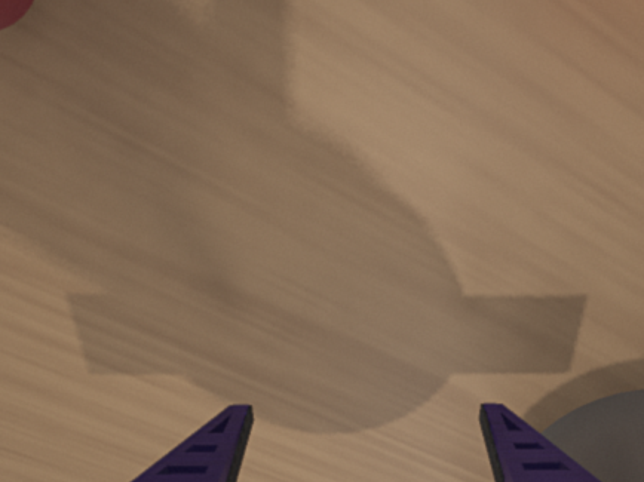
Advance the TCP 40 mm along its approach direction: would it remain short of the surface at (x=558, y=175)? No
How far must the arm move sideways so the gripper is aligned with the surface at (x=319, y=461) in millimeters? Left: 17 mm
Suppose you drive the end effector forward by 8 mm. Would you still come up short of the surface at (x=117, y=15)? Yes
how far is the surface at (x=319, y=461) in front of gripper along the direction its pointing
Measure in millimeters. 18 mm
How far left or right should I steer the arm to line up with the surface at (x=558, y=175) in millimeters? Right: 50 mm
